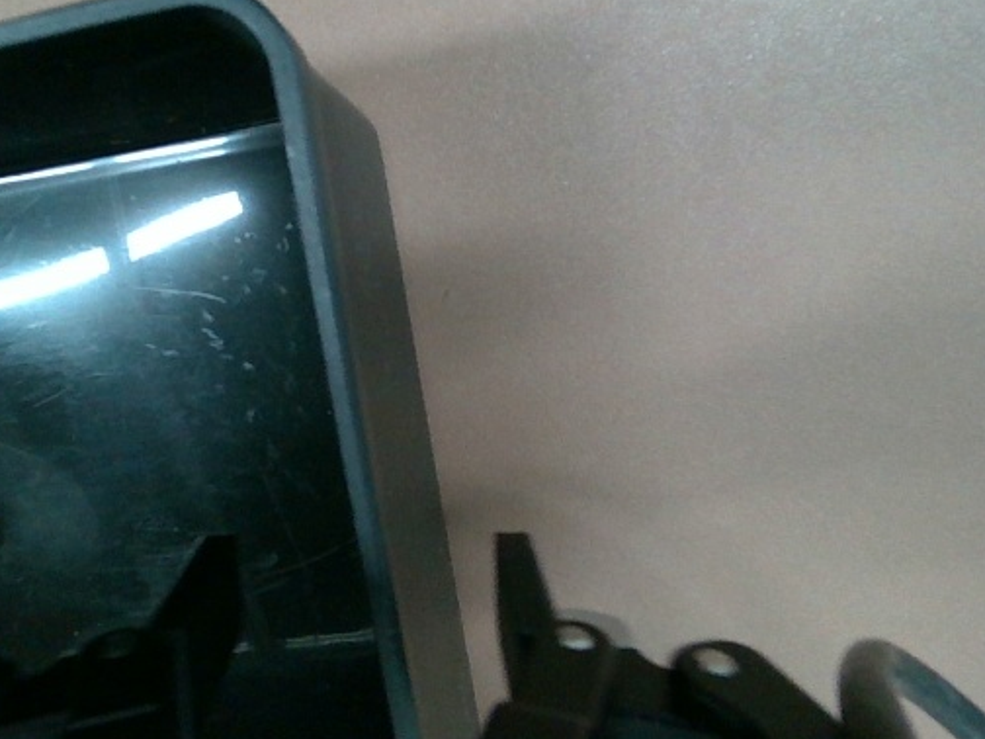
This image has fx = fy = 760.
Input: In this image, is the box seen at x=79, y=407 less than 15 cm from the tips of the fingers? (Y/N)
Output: Y
